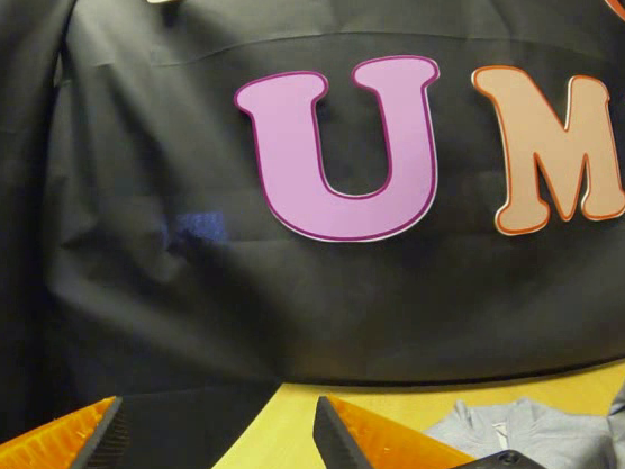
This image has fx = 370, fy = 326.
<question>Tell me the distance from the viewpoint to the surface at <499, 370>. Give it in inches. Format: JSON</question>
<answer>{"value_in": 24}</answer>
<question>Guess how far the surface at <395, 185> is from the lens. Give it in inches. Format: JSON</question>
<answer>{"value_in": 23}</answer>
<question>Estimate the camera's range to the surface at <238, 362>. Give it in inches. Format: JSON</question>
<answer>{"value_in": 25}</answer>
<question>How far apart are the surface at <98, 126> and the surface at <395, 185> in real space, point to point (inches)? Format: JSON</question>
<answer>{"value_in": 22}</answer>
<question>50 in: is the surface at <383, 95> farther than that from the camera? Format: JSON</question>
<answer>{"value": false}</answer>
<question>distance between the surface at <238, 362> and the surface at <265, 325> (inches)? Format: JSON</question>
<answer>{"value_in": 4}</answer>
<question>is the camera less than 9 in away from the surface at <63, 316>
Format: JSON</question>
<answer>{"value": false}</answer>
